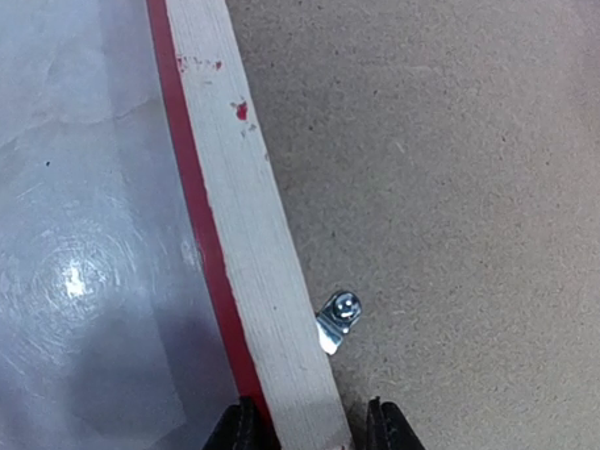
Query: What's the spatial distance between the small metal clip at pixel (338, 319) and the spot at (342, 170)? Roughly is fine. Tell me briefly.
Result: Just about 4 cm.
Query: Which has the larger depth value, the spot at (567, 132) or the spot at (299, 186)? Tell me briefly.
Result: Looks like the spot at (567, 132).
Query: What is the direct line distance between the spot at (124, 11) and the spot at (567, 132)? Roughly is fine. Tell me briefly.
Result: Approximately 16 cm.
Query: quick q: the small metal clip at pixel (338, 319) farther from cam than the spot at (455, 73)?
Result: No.
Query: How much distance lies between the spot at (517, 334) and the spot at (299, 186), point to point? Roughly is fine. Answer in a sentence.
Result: That's roughly 8 cm.
